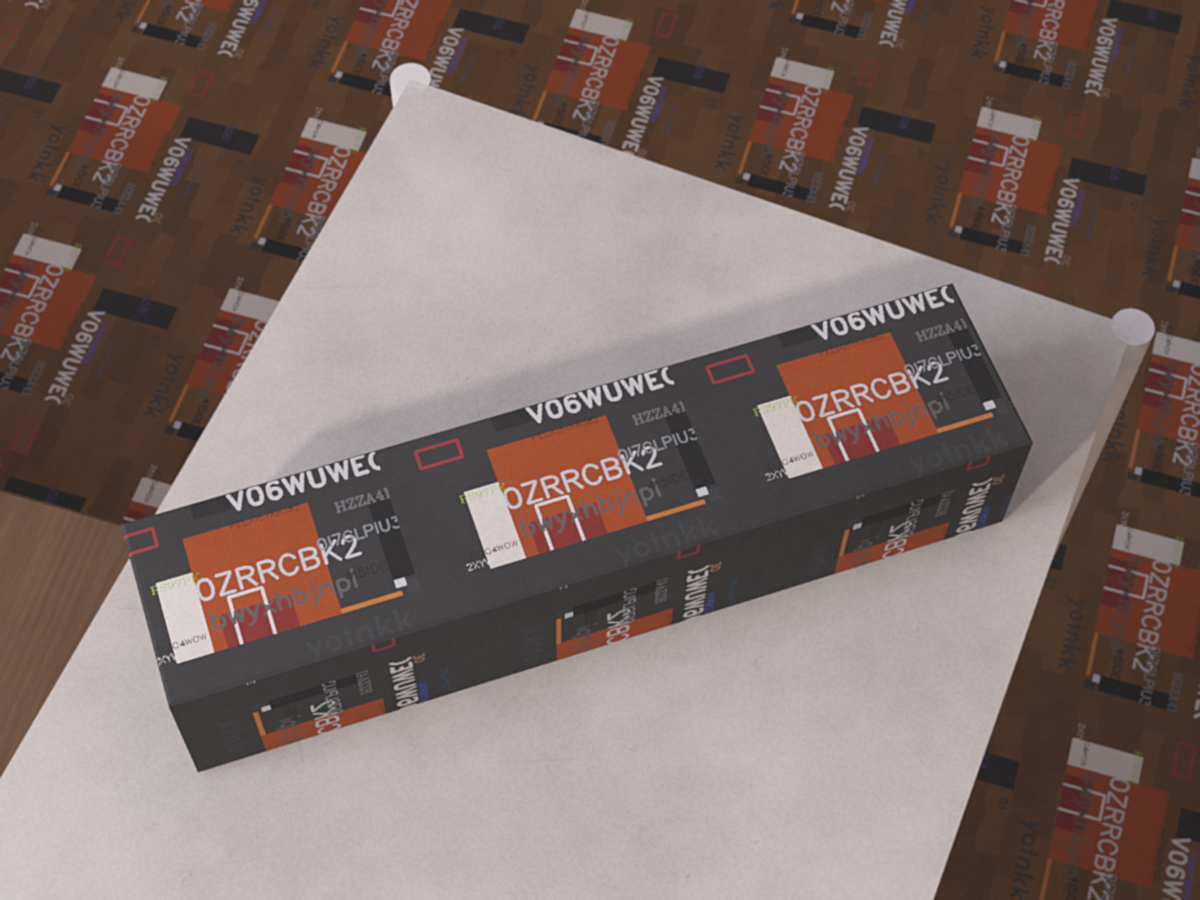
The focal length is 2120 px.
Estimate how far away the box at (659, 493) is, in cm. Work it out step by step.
Physical size ≈ 19.5 cm
Edge pixels: (154, 650), (1004, 386)
Size in the image = √((1004 − 154)² + (650 − 386)²) = 890 px
Distance from the camera = focal length × physical size ÷ size in the image = 2120 × 19.5 ÷ 890 = 46.4 cm
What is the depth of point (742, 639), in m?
0.488
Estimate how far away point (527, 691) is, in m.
0.481
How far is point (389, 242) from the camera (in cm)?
54.0
